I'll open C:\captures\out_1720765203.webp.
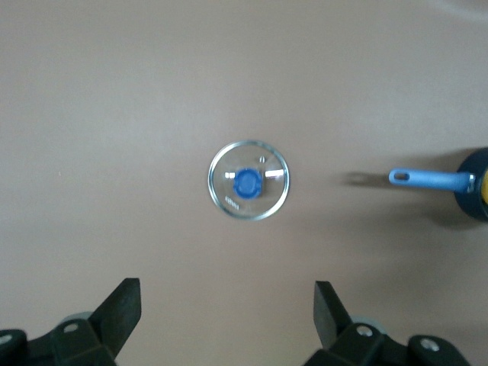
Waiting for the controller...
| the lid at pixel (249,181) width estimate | 17.4cm. |
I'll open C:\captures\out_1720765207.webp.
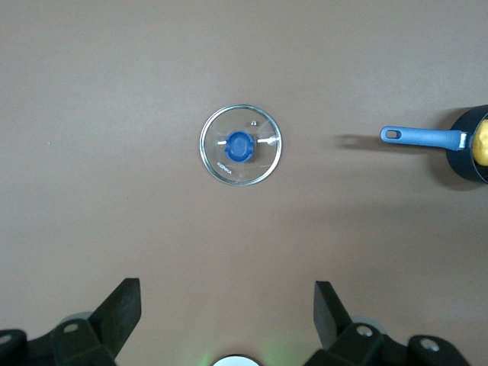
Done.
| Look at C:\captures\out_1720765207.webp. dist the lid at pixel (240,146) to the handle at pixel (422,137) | 33.2cm. |
